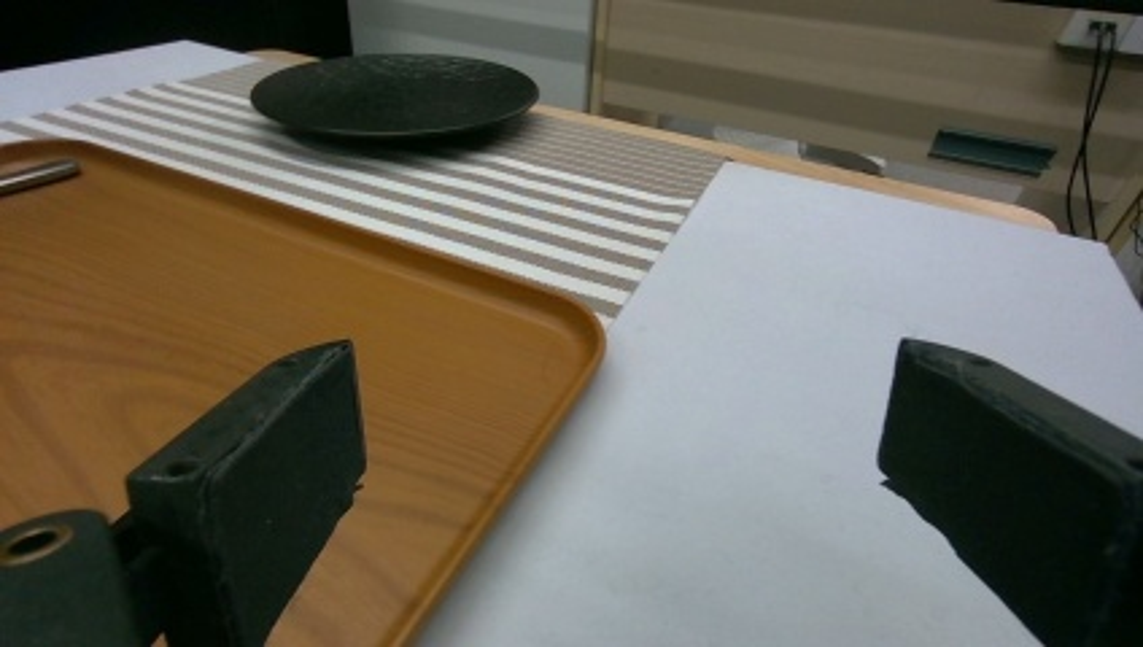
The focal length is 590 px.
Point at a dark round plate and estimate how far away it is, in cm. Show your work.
Pixel: (376, 95)
Edge pixels: (252, 95), (537, 95)
Size in pixels = 537 - 252 = 285 px
Actual size ~ 20.3 cm
Depth = focal length * actual size / size in pixels = 590 * 20.3 / 285 = 42.0 cm
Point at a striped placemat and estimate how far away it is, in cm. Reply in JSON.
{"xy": [553, 198], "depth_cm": 35.2}
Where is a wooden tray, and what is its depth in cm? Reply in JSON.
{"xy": [176, 279], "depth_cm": 25.7}
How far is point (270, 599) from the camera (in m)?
0.068
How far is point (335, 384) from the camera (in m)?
0.076
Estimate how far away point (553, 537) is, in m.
0.171
